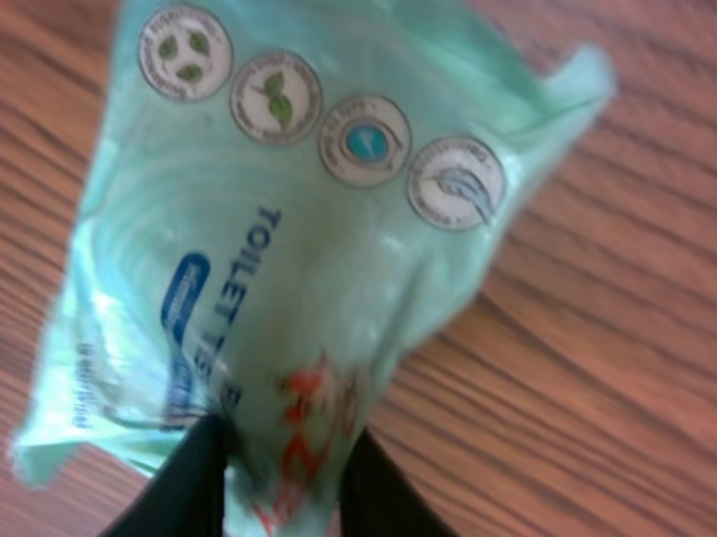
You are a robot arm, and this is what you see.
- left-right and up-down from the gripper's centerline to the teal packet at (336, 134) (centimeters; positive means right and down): (0.7, -5.7)
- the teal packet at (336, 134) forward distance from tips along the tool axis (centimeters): 1.5
